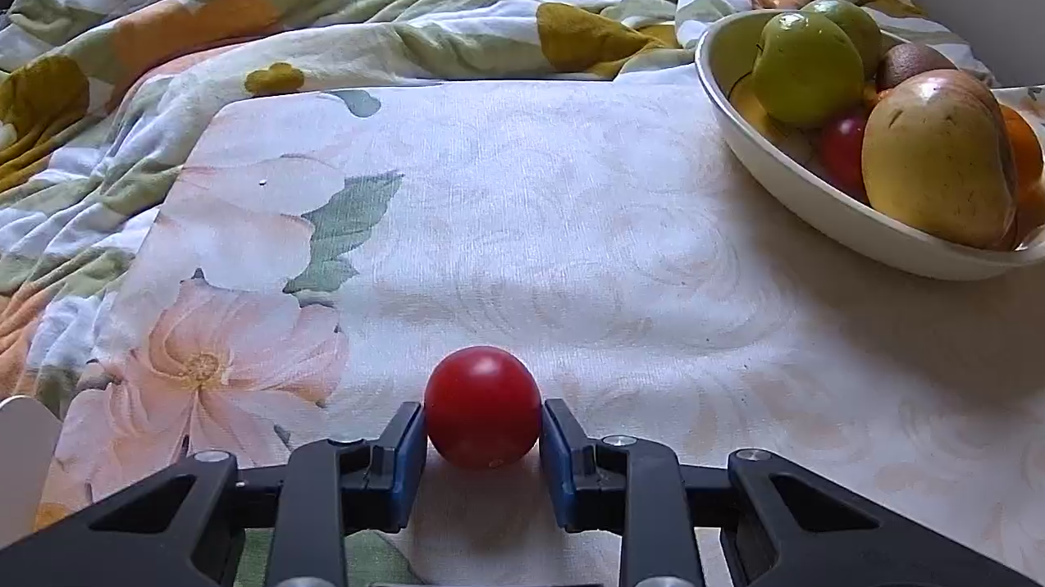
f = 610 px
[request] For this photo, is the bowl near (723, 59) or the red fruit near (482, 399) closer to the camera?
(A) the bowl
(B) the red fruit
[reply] (B) the red fruit
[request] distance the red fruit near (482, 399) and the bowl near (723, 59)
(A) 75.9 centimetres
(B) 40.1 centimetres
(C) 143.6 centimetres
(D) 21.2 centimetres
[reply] (D) 21.2 centimetres
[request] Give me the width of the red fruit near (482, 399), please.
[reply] 2.7 centimetres.
